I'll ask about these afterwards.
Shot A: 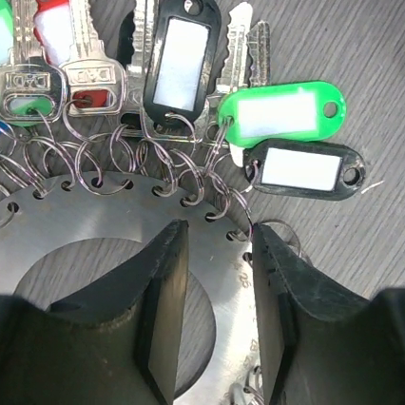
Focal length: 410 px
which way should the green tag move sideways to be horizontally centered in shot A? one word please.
left
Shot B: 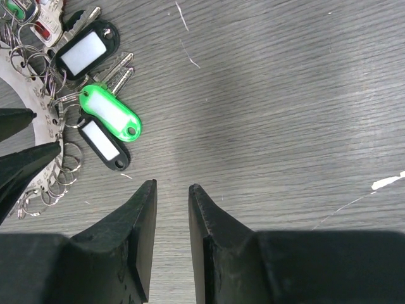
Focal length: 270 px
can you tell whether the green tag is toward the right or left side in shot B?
left
